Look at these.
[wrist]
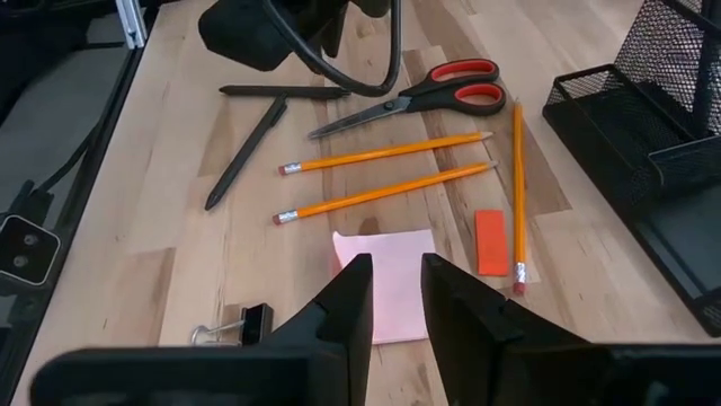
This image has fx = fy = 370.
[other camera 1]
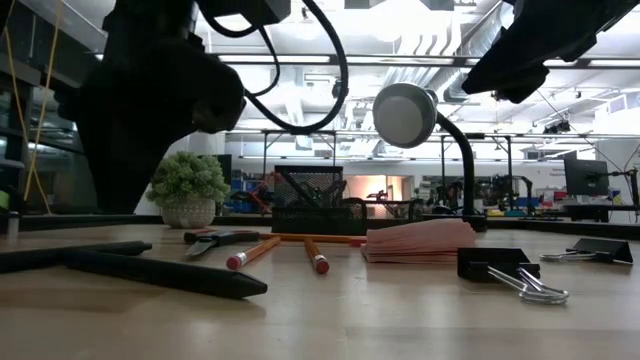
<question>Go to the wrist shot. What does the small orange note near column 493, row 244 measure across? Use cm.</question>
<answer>2.2cm.</answer>
